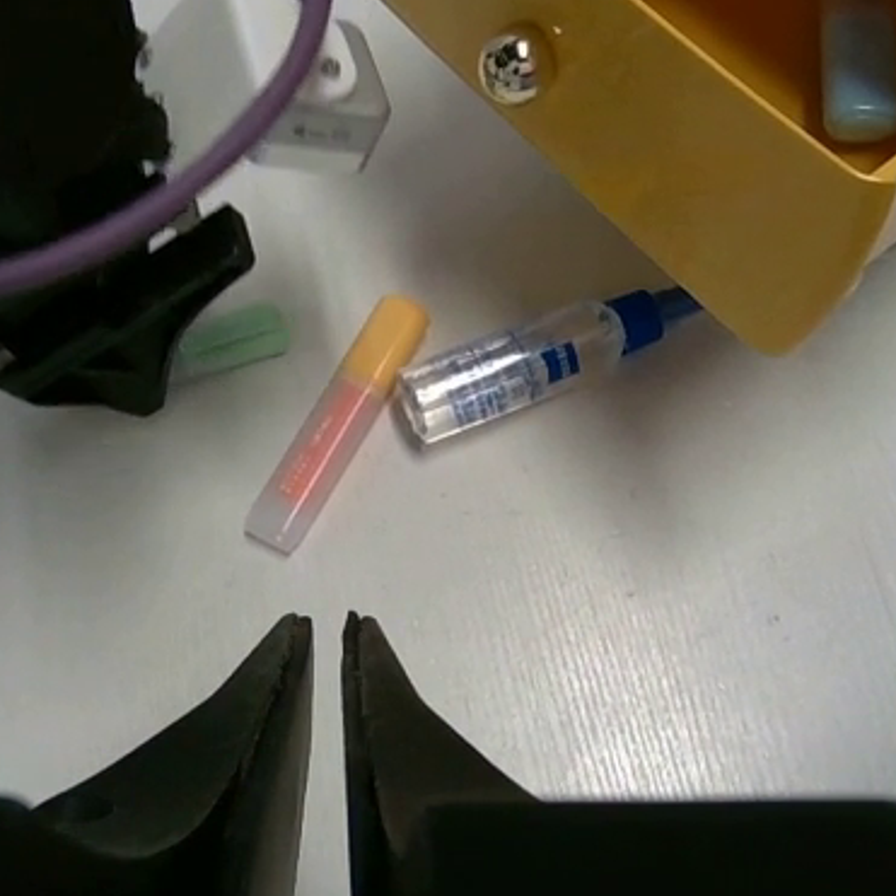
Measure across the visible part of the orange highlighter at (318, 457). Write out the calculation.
True span ≈ 11.8 cm
Opposite edges: (266, 542), (414, 302)
Span in pixels = √((414 - 266)² + (542 - 302)²) = 282 px
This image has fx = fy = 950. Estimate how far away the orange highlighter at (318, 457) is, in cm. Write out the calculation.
Distance = focal length · true span / span in pixels = 950 · 11.8 / 282 = 39.8 cm
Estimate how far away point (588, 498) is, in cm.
37.7
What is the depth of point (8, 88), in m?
0.19
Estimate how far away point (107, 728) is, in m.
0.37
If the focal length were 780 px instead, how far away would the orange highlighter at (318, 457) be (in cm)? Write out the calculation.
Distance = focal length · true span / span in pixels = 780 · 11.8 / 282 = 32.6 cm
